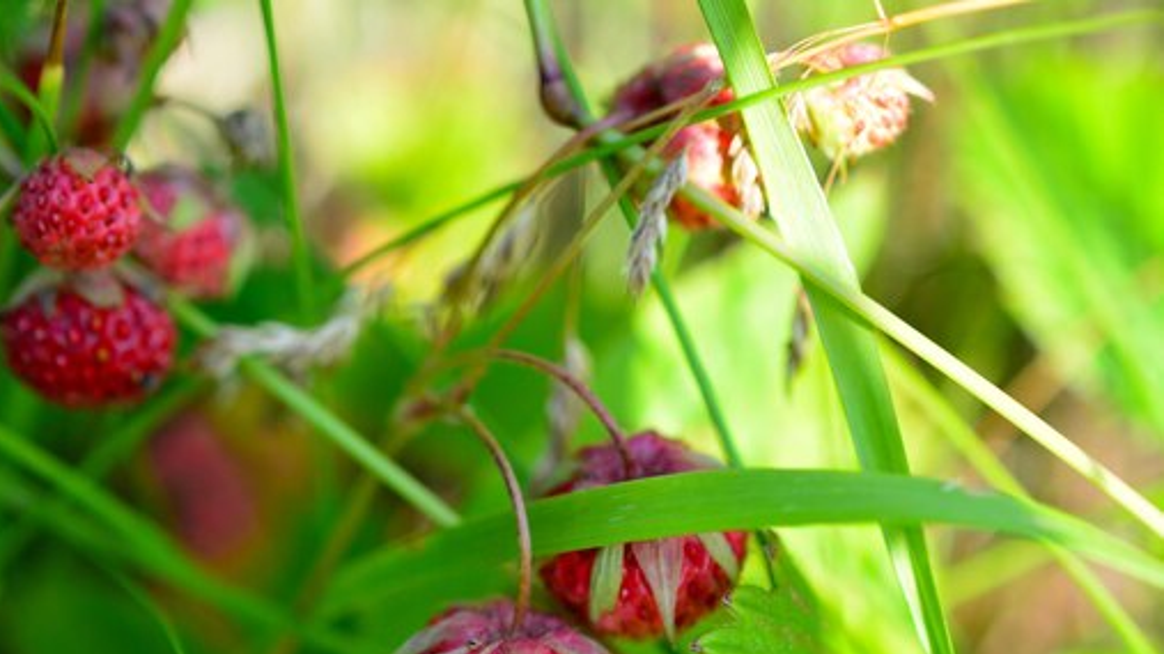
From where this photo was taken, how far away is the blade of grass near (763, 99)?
About 12.6 cm

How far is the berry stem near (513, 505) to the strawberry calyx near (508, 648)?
About 0.9 cm

